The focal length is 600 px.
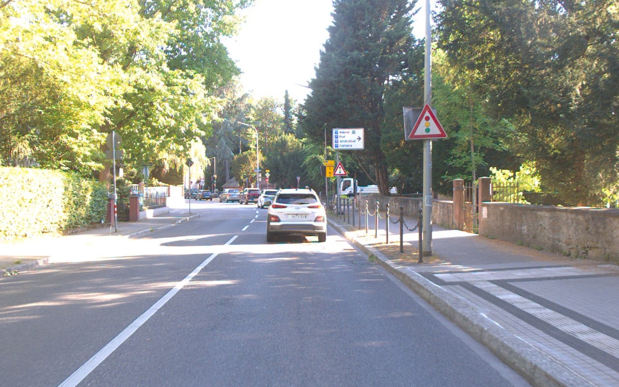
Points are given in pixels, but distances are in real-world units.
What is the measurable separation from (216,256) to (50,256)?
3887 mm

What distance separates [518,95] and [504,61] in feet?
3.26

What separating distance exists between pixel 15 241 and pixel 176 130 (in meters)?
18.5

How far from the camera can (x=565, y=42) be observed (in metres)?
13.2

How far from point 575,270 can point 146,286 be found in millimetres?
6728

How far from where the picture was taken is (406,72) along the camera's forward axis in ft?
146

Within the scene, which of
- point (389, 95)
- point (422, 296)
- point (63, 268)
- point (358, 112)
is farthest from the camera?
point (358, 112)

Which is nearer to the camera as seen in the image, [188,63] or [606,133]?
[606,133]

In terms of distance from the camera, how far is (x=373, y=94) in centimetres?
3968

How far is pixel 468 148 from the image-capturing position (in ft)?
102

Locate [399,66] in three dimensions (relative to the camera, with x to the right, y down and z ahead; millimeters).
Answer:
(6451, -8649, 43115)

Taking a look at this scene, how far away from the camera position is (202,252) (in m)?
14.5

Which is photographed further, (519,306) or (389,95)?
(389,95)

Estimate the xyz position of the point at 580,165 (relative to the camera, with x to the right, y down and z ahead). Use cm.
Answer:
(683, -67, 1525)

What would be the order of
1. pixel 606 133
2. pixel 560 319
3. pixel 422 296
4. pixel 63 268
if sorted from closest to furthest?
pixel 560 319
pixel 422 296
pixel 63 268
pixel 606 133

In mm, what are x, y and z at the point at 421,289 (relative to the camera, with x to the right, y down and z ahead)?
(1716, 1404, 9273)

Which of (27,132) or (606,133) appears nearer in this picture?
(606,133)

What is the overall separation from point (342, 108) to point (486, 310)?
33899mm

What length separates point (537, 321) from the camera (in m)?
6.33

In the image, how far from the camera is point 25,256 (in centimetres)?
1367

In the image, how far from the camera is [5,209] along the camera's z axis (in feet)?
50.7

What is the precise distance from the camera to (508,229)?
50.3ft

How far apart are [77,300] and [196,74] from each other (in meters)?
25.9
